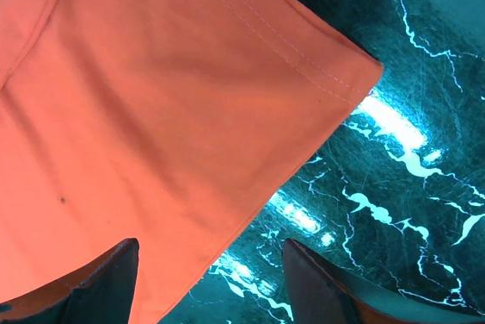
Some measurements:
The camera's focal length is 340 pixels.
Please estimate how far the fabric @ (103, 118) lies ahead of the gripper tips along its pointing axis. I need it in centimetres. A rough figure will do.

9 centimetres

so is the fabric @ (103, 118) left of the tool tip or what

Yes

